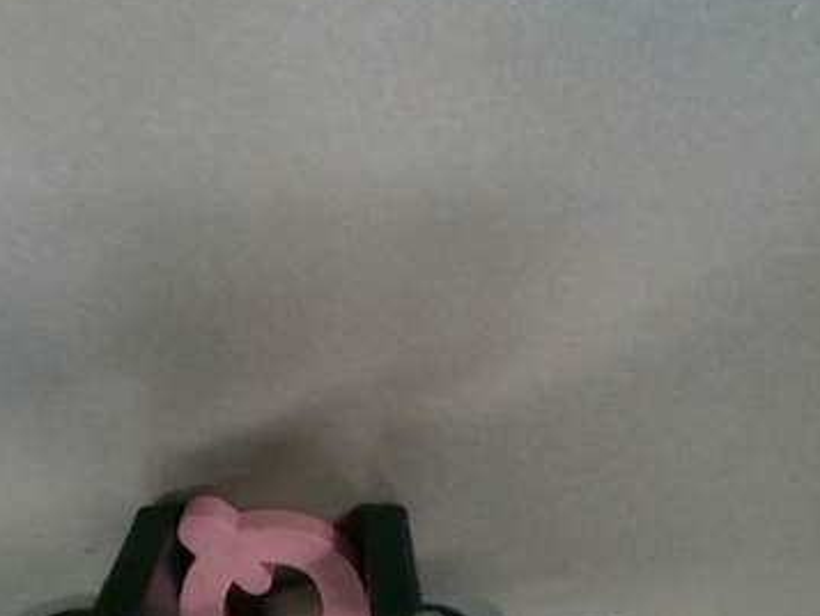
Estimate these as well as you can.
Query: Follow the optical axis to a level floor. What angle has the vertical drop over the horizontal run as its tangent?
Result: 77 deg.
